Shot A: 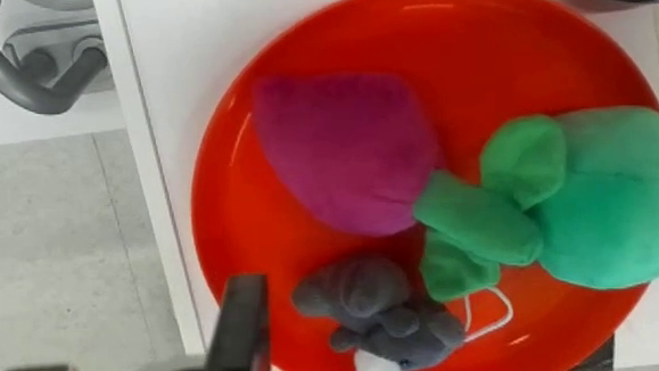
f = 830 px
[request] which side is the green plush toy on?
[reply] Right
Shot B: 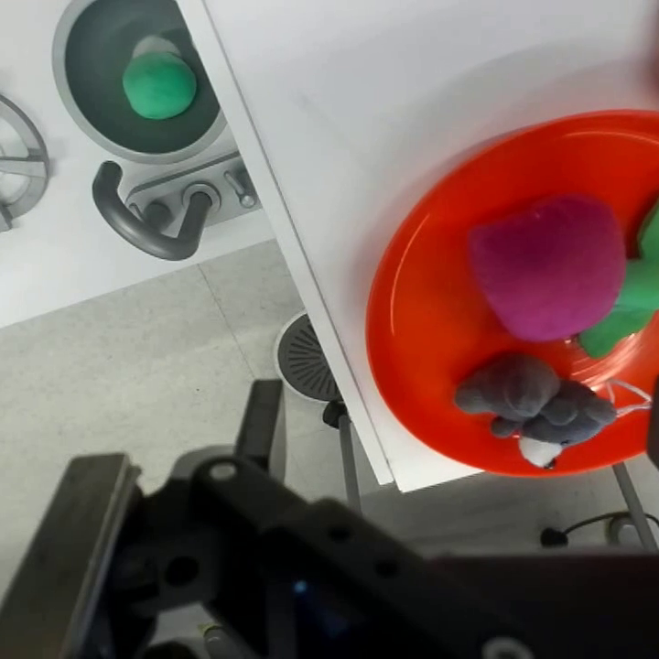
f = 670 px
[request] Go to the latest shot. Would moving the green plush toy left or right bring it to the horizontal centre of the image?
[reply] Right
